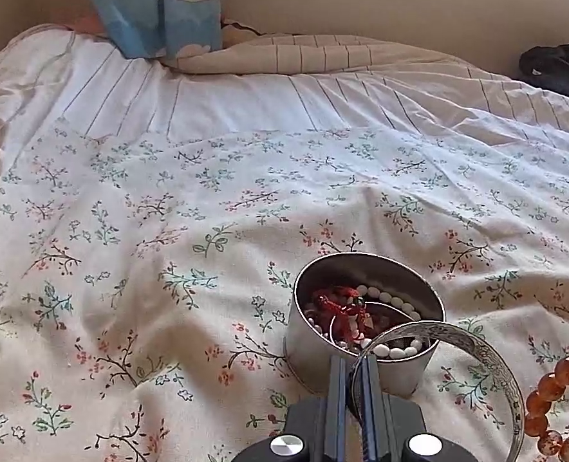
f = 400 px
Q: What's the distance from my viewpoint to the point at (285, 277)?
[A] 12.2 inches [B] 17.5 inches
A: [A] 12.2 inches
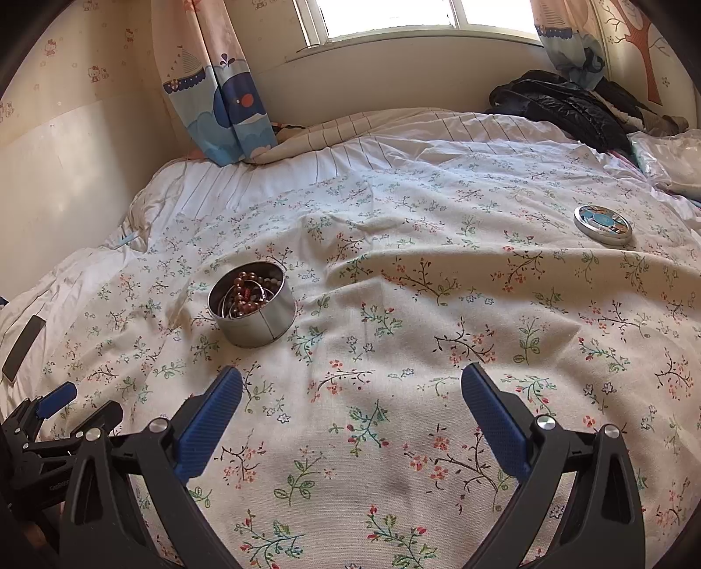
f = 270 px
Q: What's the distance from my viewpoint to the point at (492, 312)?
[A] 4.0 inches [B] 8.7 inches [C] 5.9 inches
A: [B] 8.7 inches
